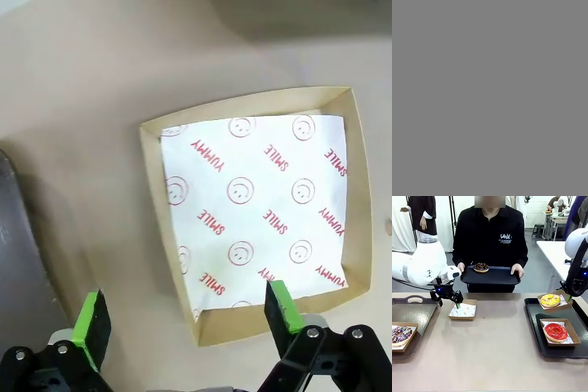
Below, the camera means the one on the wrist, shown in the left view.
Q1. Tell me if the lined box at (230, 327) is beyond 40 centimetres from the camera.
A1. no

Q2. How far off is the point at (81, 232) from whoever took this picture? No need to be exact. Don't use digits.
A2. nineteen centimetres

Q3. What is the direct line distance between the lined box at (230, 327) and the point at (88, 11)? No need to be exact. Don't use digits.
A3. twenty-four centimetres

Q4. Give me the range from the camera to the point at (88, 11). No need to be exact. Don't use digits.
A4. seventeen centimetres

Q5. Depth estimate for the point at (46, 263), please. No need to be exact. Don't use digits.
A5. nineteen centimetres

